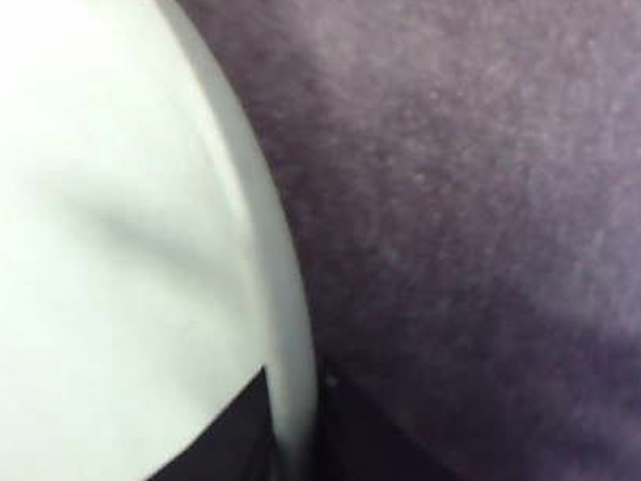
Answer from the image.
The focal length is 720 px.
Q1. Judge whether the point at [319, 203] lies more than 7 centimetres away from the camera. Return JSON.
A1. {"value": true}

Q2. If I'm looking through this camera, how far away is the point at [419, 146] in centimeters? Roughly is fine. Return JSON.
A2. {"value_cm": 13}

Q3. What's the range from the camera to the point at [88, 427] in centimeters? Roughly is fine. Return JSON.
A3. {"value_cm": 18}

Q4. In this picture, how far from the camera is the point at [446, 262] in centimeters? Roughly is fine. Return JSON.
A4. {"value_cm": 13}

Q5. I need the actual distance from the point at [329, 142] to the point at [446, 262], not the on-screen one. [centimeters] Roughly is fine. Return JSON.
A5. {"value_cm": 3}

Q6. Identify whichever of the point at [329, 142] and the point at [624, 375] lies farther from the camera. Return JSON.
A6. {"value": "point at [329, 142]"}

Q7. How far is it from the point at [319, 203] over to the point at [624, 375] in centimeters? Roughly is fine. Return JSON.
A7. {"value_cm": 6}

